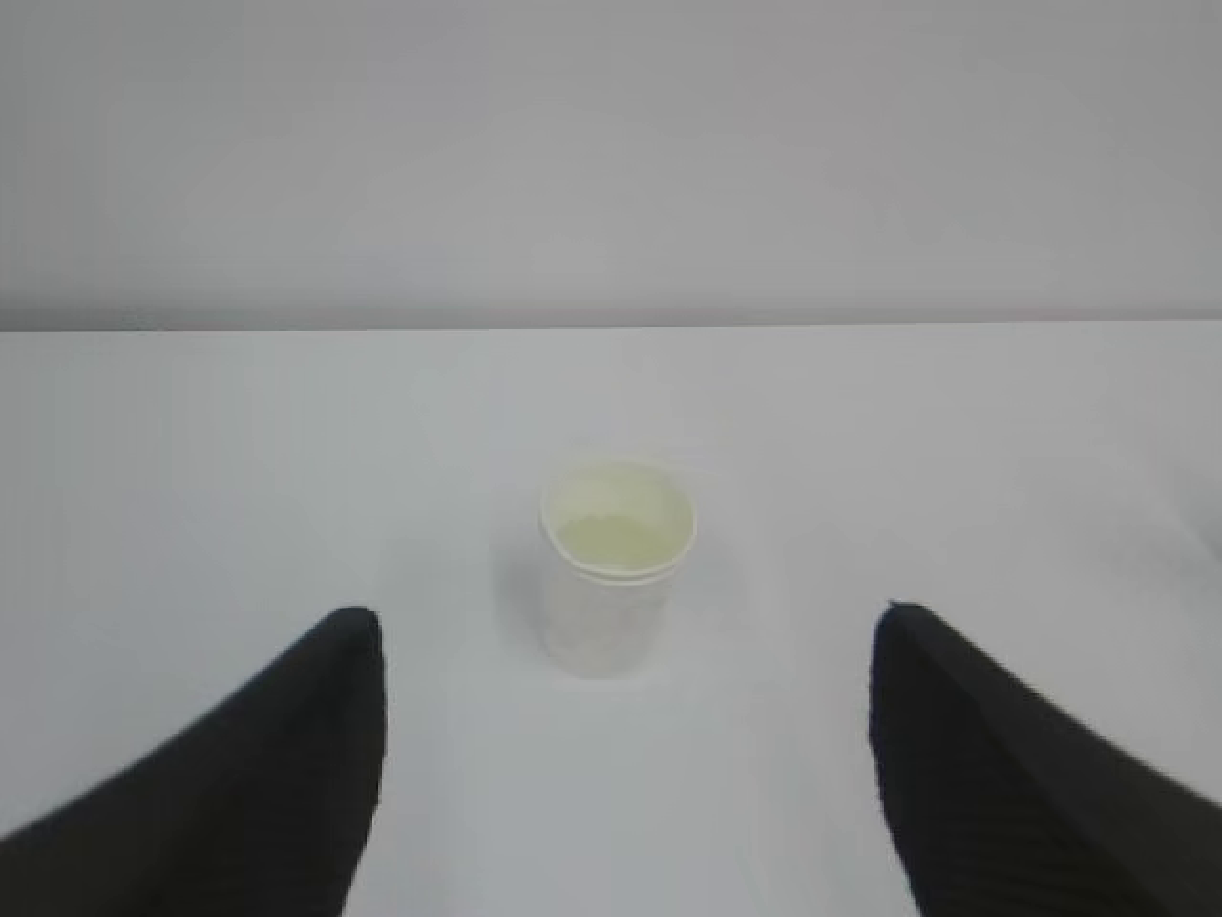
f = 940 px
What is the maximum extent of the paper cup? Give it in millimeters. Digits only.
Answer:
98
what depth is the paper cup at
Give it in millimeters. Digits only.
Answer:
452
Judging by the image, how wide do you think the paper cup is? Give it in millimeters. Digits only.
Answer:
57
